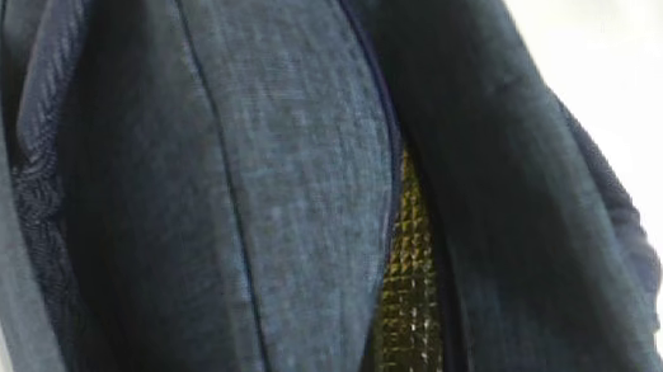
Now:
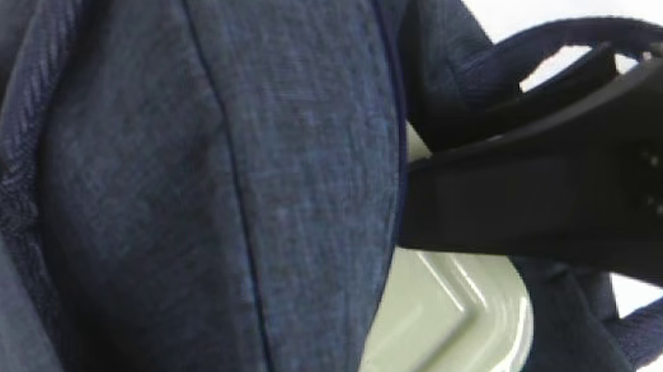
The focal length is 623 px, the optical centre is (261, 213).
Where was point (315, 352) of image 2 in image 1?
moved
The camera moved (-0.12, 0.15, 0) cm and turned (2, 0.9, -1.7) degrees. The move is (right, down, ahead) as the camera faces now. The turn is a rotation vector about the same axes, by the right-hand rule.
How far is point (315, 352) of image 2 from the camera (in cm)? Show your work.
Same point in image 1: it moved, so can't triangulate
Depth by eye ≈ 10.4 cm
